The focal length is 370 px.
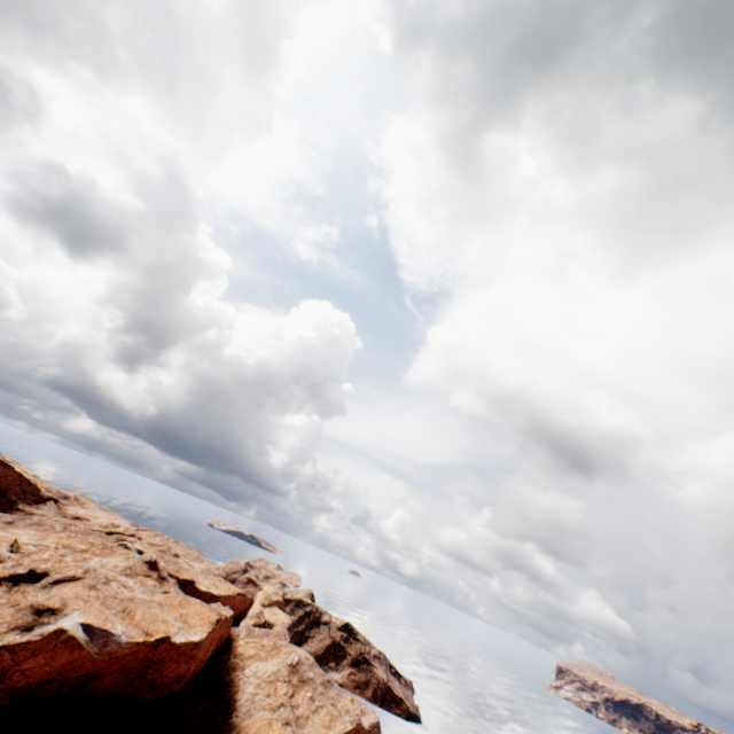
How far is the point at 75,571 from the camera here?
4003cm

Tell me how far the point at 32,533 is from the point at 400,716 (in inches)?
2851

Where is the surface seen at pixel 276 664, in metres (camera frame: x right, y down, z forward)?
(-13.27, 43.87, 54.09)

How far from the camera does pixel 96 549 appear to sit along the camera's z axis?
55.8 m

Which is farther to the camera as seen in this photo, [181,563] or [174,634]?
[181,563]

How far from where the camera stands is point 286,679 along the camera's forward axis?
50.8 metres

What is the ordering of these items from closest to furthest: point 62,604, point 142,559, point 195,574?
point 62,604 < point 142,559 < point 195,574

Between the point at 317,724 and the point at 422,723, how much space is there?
44.3m

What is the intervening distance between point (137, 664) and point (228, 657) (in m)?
24.4

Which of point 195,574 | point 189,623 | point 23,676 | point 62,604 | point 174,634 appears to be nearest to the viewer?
point 23,676

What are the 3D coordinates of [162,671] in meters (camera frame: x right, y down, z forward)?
(-21.02, 31.27, 37.69)

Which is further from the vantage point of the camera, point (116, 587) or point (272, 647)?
point (272, 647)

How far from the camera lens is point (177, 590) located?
5741cm

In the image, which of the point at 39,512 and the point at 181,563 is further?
the point at 181,563

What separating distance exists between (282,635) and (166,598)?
24.1 meters

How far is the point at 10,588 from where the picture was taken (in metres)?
34.5

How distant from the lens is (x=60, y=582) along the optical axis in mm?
38031

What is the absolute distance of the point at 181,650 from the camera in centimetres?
3834

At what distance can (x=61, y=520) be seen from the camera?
2613 inches

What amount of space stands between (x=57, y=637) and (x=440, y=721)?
83337mm

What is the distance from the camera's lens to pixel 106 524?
73750 millimetres

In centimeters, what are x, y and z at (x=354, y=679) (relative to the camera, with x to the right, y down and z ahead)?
(-247, 6403, 7519)

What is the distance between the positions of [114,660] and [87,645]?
3.64 metres
